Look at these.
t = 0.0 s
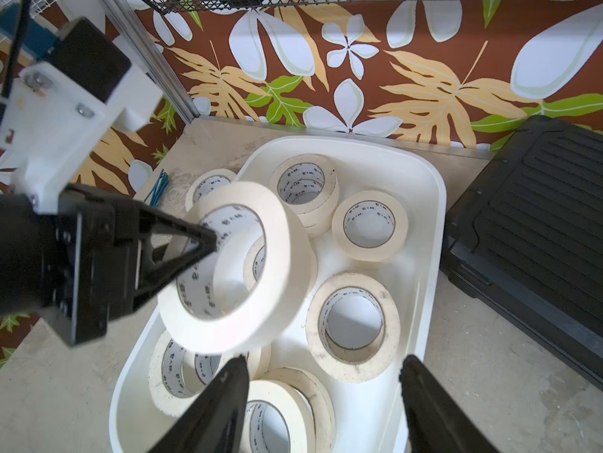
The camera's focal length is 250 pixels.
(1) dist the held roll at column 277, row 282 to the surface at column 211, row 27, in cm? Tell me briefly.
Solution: About 55.6 centimetres apart.
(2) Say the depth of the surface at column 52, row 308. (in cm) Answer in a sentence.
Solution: That's 14.1 centimetres.
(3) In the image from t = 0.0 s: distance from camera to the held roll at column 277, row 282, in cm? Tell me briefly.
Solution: Roughly 16.0 centimetres from the viewpoint.
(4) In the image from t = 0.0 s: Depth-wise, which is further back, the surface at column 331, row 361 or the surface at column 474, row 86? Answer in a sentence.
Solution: My answer is the surface at column 474, row 86.
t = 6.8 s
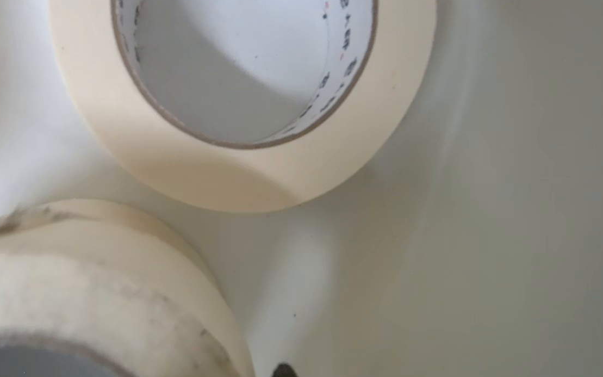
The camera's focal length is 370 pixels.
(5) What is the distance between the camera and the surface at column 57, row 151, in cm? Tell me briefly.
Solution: Maybe 12.5 centimetres.
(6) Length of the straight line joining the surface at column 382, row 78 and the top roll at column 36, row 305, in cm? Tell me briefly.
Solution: About 11.0 centimetres.
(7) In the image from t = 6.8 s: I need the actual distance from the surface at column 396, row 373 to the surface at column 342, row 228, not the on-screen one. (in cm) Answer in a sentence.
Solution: It comes to 5.5 centimetres.
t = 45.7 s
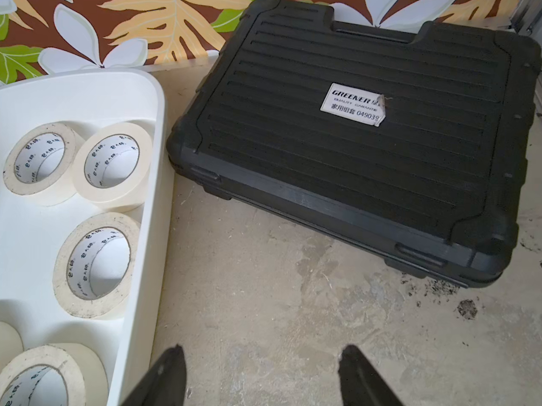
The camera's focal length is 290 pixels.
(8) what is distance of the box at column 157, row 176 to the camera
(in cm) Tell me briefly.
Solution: Maybe 30.0 centimetres.
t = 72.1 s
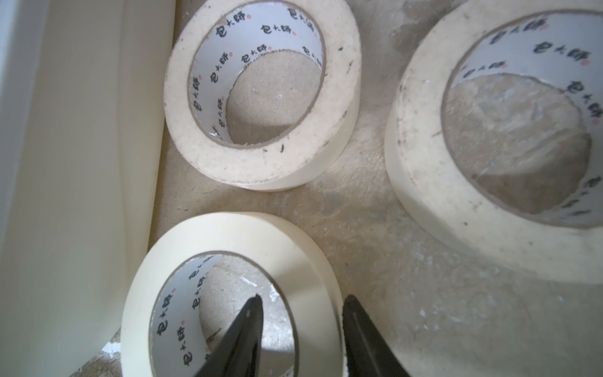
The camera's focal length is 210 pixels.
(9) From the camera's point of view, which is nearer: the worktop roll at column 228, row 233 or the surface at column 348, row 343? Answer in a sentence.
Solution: I'd say the surface at column 348, row 343.
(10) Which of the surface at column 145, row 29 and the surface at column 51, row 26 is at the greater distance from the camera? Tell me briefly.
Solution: the surface at column 145, row 29
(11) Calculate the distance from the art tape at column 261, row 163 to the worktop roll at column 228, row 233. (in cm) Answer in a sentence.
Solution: I get 3.7 centimetres.
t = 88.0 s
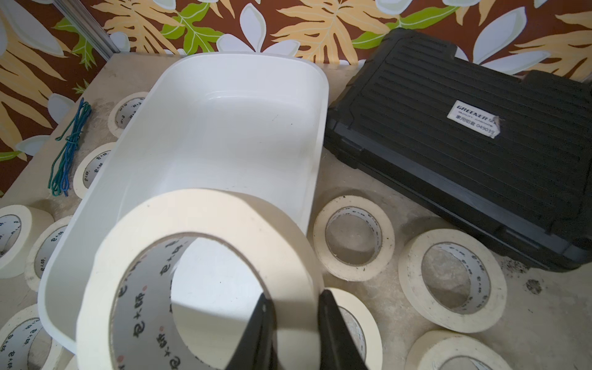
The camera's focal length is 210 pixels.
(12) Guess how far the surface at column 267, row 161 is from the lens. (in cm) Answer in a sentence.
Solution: Its depth is about 40.2 centimetres.
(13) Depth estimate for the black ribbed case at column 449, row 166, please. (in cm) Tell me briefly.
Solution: 28.4 centimetres, roughly.
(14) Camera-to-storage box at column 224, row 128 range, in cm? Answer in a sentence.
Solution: The camera is 44.4 centimetres from the storage box at column 224, row 128.
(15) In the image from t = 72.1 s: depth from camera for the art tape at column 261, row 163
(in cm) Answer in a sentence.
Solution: It's roughly 10.7 centimetres from the lens.
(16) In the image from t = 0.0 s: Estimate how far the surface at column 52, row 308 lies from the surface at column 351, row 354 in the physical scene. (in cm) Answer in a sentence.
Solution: My estimate is 28.0 centimetres.
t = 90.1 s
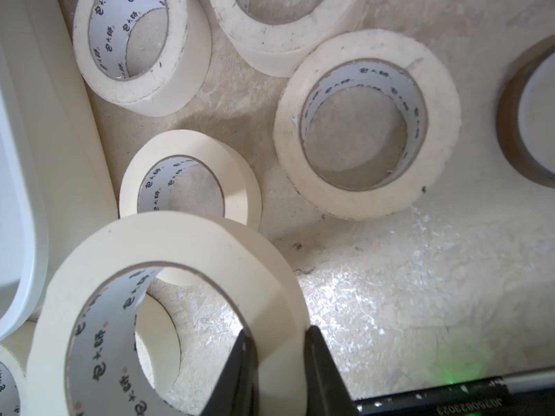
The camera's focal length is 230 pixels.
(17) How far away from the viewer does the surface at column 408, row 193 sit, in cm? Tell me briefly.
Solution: 15.1 centimetres from the camera.
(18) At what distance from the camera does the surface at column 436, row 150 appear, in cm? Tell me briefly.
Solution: Approximately 14.6 centimetres.
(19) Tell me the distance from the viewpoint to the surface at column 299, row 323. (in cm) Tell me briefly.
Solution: 8.4 centimetres from the camera.
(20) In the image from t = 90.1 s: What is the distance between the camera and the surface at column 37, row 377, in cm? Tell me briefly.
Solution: Roughly 9.5 centimetres from the viewpoint.
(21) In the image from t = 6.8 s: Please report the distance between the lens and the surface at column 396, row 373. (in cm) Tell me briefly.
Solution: Roughly 11.5 centimetres.
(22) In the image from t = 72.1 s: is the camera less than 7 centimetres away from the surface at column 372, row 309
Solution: no
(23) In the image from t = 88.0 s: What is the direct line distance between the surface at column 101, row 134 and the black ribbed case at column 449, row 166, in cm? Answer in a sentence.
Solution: It's about 69.1 centimetres.
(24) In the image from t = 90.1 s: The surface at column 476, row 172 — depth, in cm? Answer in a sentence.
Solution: It's roughly 17.3 centimetres from the lens.
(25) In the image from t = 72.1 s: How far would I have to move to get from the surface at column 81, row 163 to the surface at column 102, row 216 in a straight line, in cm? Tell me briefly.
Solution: Around 2.8 centimetres.
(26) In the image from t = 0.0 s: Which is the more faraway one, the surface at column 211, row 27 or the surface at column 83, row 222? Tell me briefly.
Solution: Farther: the surface at column 211, row 27
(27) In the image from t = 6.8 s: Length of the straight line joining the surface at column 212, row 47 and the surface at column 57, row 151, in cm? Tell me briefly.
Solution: Around 7.2 centimetres.
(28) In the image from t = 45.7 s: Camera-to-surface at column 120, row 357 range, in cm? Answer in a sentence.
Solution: It's about 23.5 centimetres away.
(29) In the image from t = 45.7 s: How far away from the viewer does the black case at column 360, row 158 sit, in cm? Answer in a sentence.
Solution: The black case at column 360, row 158 sits about 29.7 centimetres away.
